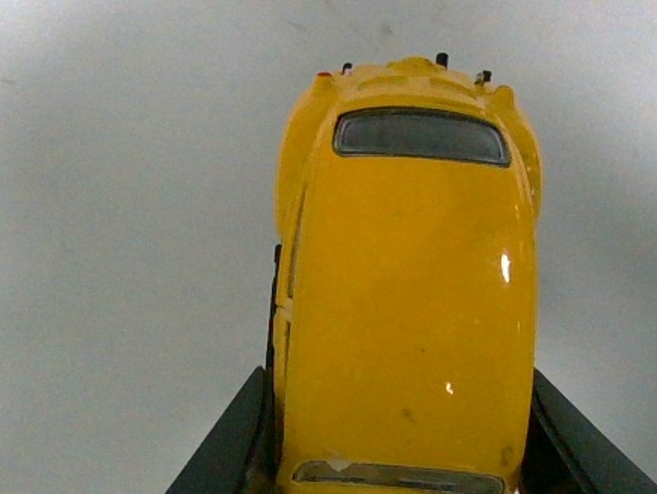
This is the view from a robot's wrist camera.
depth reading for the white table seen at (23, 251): 173 mm.
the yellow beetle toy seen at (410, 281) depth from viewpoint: 78 mm.
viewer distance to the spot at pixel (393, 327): 78 mm.
